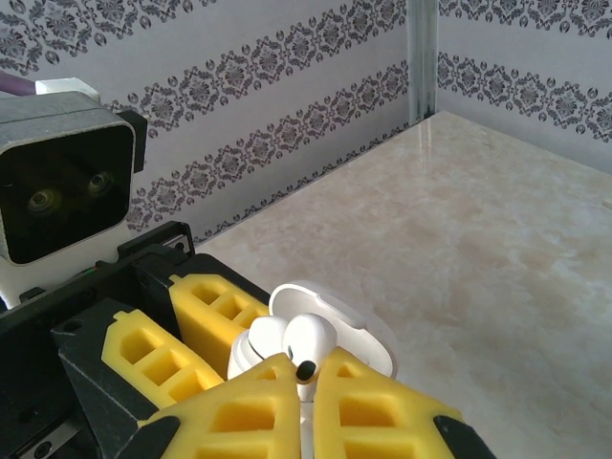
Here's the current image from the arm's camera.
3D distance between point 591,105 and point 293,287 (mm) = 606
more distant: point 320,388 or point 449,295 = point 449,295
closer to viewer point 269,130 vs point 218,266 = point 218,266
